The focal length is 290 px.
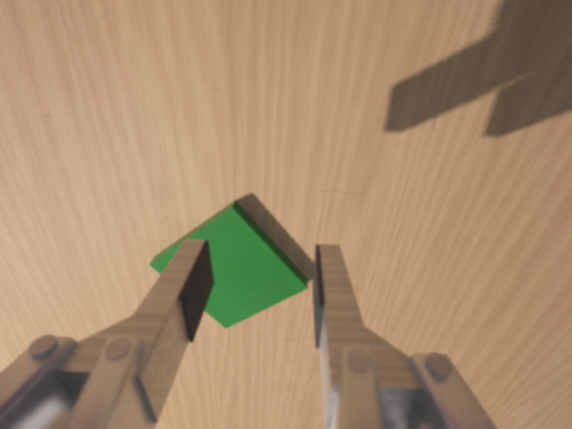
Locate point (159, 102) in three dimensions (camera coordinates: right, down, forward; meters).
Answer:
(-0.058, -0.051, 0.135)

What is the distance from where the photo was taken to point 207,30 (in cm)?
12.0

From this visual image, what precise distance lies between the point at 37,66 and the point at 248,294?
15.3 cm

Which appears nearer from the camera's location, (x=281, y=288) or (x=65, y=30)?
(x=65, y=30)

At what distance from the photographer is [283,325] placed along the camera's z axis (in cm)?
20.7

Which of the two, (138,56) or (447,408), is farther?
(138,56)

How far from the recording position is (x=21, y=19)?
0.400ft

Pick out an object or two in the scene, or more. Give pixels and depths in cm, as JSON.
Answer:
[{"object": "tile", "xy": [240, 266], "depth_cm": 17.1}]

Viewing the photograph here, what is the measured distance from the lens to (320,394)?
24.8cm

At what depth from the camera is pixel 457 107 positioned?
12.8 centimetres

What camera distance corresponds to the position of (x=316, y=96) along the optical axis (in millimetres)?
130

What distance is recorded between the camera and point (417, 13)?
112 millimetres

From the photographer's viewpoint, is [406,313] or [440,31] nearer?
[440,31]

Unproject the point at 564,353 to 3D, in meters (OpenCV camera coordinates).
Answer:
(0.191, 0.096, 0.203)

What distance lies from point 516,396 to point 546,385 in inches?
0.90

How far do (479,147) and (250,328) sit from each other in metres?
0.18

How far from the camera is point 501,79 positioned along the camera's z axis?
12.1cm

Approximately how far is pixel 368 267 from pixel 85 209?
6.60 inches
